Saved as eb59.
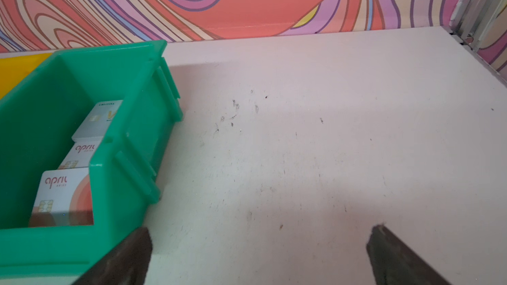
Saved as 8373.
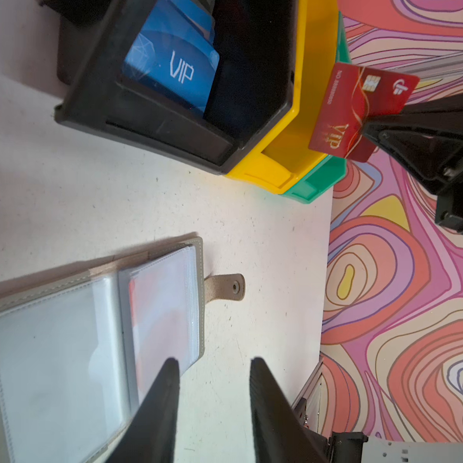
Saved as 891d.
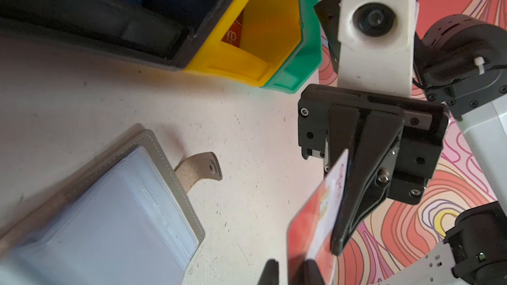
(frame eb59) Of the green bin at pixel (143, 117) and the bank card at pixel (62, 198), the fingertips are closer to the green bin.
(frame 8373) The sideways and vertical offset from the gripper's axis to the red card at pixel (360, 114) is 12 cm to the right and 7 cm up.
